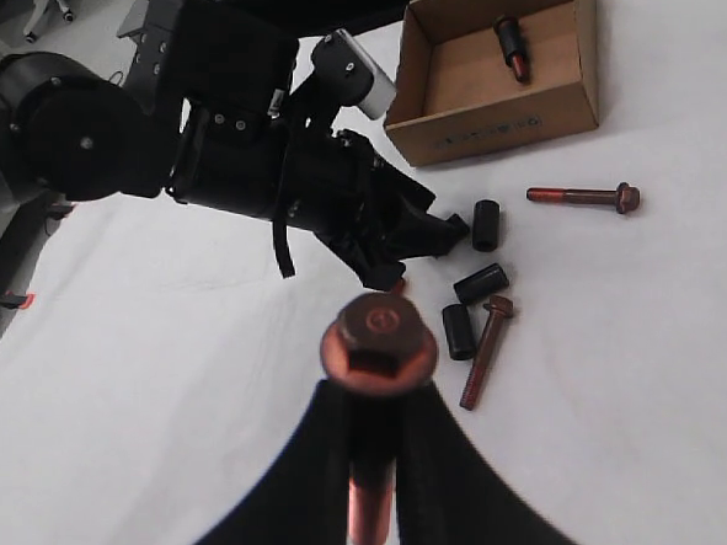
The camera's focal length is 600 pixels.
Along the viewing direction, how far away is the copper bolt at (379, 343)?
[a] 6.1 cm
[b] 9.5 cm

[b]

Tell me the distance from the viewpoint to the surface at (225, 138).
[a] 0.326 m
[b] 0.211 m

[a]

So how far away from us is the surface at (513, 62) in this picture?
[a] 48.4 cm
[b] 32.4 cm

[a]

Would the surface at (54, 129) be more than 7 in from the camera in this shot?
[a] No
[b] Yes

[b]

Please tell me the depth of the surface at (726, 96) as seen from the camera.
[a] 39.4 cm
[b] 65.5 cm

[a]

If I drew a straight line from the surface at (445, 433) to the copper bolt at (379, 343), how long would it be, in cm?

1.7 cm.

